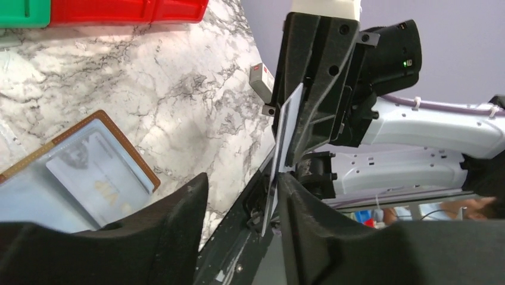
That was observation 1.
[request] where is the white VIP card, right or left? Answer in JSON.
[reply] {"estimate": "left"}
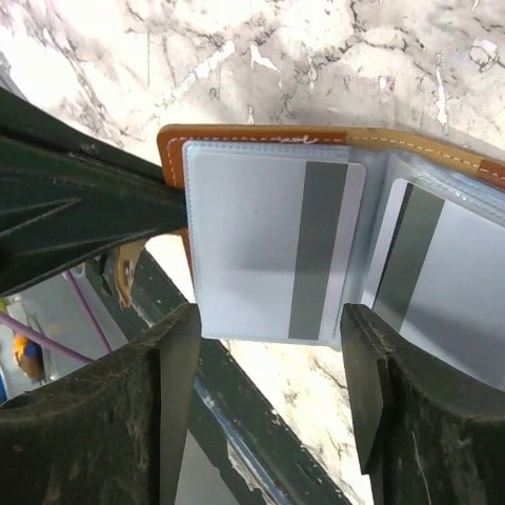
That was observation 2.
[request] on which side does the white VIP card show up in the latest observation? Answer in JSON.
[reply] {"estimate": "right"}
